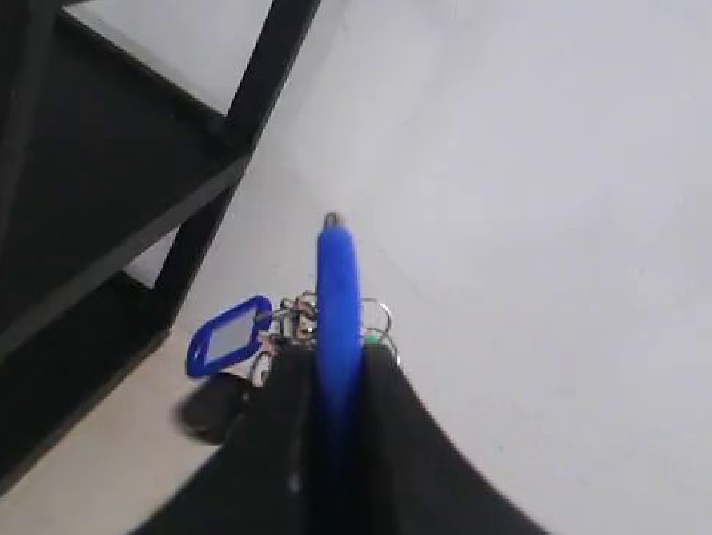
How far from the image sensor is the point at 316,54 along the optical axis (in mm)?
409

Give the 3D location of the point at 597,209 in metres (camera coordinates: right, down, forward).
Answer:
(0.126, -0.030, 0.385)

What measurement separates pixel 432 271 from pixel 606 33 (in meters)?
0.168

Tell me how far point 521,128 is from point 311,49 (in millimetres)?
127

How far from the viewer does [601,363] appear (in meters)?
0.425

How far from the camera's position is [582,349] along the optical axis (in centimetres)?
42.5

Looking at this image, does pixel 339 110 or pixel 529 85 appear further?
pixel 339 110

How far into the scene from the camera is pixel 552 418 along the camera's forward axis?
0.454 metres

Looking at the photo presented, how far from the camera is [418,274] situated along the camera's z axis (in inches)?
17.64

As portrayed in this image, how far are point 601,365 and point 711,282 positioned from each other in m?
0.078

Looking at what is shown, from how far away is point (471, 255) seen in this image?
1.402 feet

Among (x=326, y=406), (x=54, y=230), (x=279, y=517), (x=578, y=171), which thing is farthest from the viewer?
(x=578, y=171)

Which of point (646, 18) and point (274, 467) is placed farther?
point (646, 18)

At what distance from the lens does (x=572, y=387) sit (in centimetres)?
43.9

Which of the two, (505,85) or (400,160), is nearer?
(505,85)

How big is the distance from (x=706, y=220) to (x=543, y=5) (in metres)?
0.132

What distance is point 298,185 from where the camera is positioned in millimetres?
454

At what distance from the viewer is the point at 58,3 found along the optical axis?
0.182 meters

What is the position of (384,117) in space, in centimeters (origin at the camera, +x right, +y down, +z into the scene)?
(1.6, -8.5, 41.0)

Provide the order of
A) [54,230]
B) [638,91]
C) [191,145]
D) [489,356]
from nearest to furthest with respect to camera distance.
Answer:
[54,230] → [638,91] → [191,145] → [489,356]

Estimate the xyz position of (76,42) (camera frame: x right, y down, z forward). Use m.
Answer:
(-0.171, -0.137, 0.435)

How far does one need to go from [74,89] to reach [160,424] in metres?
0.227

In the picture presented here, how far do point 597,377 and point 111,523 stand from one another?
29.1 cm
